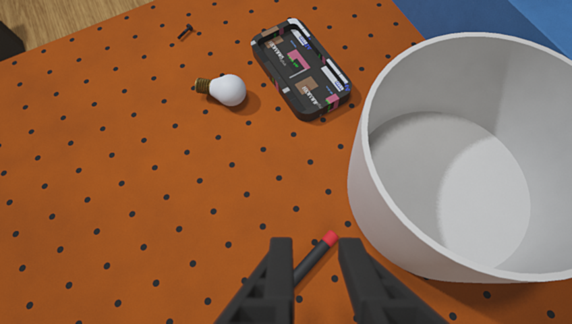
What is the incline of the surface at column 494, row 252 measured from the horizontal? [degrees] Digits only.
0
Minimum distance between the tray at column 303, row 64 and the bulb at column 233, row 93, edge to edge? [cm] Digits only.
2.5
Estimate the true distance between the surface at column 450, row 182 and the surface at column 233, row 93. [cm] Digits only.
18.7
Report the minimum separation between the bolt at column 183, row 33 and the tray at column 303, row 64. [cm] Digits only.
6.7
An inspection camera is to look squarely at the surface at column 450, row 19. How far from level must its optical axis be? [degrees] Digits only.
0
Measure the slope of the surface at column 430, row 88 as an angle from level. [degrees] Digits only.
87
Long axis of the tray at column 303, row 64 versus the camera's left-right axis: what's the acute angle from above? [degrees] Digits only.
59
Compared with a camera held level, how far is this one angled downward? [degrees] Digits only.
68
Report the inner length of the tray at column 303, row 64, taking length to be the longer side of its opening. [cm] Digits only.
8.8
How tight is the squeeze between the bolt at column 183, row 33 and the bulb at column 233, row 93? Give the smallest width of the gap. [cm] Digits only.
6.4
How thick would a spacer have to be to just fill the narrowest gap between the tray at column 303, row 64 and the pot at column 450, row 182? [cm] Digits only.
3.4
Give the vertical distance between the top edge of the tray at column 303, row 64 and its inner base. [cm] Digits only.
0.8
